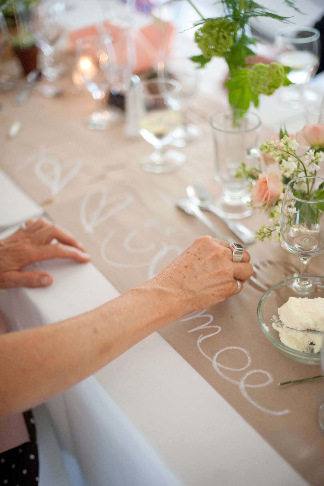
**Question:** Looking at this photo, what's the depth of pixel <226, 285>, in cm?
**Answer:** 70.4

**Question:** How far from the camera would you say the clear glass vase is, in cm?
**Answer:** 83.4

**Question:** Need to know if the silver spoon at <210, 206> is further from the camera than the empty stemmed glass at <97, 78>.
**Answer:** Nope.

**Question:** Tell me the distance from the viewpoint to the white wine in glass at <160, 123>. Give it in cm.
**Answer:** 94.1

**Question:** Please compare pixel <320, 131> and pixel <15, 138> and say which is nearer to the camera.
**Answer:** pixel <320, 131>

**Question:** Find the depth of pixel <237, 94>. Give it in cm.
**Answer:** 79.0

